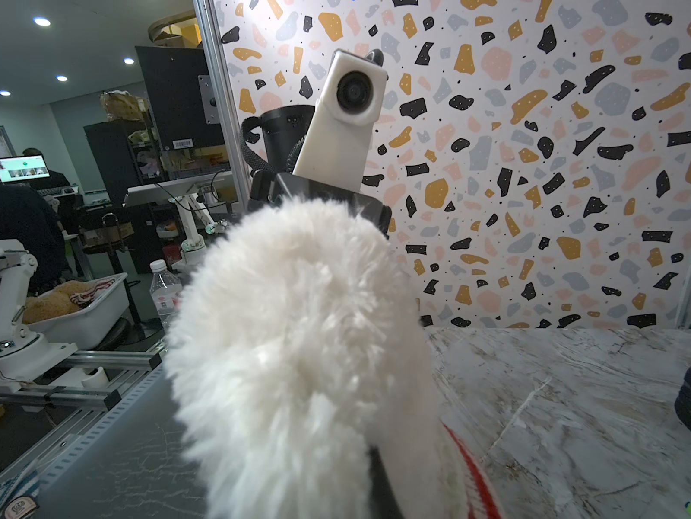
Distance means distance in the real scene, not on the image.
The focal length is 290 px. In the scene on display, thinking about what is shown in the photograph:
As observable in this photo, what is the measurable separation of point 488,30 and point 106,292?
57.01 inches

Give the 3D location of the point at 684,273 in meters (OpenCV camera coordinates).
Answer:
(0.741, 0.028, 0.650)

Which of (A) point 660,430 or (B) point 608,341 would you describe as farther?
(B) point 608,341

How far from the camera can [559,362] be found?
0.585 m

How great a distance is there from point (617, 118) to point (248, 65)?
0.803m

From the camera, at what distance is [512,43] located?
1.937 ft

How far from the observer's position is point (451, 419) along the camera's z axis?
49.4 cm

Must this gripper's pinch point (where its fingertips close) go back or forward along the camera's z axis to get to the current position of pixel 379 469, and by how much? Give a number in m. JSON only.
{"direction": "back", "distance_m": 0.025}

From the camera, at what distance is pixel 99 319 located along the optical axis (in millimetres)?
1036

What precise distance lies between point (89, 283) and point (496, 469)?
4.951ft

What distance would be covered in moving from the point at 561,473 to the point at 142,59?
1.145m

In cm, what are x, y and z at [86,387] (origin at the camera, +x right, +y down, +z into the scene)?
(-56.4, 26.0, 62.8)

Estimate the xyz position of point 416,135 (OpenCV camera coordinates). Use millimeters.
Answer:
(164, -269, 674)

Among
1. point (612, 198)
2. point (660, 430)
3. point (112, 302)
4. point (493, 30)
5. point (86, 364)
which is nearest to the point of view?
point (660, 430)

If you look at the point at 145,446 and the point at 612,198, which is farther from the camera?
the point at 612,198

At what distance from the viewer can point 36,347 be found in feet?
2.344

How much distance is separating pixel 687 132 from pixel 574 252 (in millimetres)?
277

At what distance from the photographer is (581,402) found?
0.499 metres

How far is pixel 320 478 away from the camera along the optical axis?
65 millimetres

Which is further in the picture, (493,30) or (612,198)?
(612,198)

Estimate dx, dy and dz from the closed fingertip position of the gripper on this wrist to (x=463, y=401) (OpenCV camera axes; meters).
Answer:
(0.212, 0.187, 0.430)

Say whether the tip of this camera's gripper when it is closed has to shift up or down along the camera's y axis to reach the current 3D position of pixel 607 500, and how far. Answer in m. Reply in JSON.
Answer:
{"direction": "down", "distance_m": 0.230}

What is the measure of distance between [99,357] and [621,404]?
112.2 cm

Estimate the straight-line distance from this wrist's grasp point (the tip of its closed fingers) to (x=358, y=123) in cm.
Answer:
16.4

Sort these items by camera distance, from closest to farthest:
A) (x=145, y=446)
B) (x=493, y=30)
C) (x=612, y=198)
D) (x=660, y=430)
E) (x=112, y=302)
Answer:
(x=660, y=430) → (x=145, y=446) → (x=493, y=30) → (x=612, y=198) → (x=112, y=302)

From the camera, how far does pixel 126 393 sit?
646 mm

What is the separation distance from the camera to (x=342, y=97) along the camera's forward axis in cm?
18.3
